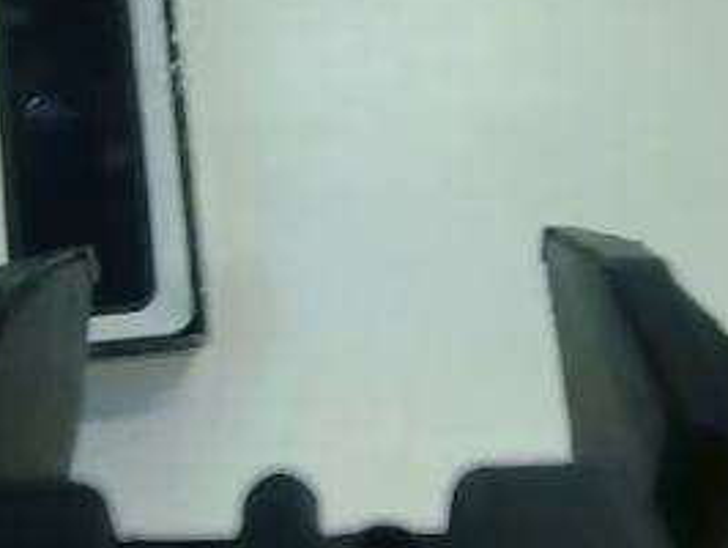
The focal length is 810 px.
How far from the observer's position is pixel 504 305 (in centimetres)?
21.5

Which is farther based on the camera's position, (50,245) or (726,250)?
(726,250)

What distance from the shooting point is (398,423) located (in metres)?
0.200

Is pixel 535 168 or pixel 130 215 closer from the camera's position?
pixel 130 215

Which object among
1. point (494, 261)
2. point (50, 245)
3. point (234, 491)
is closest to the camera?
point (50, 245)

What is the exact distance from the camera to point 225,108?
20.1 centimetres

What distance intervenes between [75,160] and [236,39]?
0.059 metres

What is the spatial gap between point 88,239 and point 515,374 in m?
0.112

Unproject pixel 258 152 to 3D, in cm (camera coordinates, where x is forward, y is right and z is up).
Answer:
(20.2, -2.6, 3.0)

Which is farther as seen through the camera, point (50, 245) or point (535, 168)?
point (535, 168)

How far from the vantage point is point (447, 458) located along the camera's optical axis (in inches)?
7.97

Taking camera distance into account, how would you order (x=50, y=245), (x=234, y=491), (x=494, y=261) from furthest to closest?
(x=494, y=261)
(x=234, y=491)
(x=50, y=245)

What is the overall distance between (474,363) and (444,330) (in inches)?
0.45

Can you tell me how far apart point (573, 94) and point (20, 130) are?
14.8cm

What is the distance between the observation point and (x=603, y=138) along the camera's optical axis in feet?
0.766

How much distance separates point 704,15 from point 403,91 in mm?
101

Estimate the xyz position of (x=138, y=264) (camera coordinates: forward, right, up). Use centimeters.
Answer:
(16.7, -4.7, 0.2)

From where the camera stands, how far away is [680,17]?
0.816 feet

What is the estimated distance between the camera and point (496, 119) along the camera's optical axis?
8.82 inches

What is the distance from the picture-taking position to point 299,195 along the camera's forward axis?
203mm

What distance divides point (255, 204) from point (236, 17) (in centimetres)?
4.9

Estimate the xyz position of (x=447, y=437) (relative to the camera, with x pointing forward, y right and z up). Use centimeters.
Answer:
(20.4, 2.1, -4.1)

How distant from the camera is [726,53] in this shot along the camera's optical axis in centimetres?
25.2
